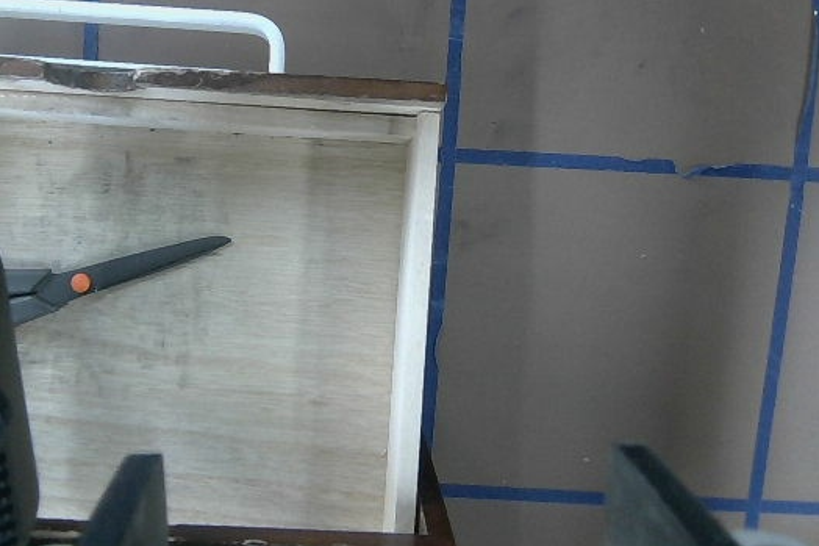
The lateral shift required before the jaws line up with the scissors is sixteen centimetres to the left.
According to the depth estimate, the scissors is thirty-seven centimetres from the camera.
